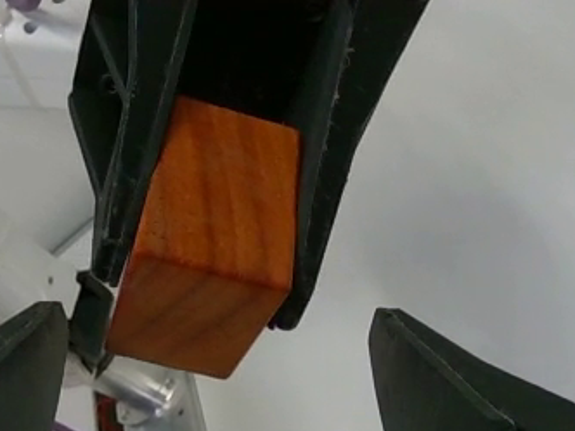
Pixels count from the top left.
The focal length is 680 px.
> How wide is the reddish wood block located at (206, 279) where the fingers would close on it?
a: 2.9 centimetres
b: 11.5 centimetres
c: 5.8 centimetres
a
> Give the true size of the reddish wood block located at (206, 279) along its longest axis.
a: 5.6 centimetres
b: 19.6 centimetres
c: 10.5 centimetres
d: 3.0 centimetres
a
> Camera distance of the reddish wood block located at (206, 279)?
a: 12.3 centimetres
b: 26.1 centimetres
a
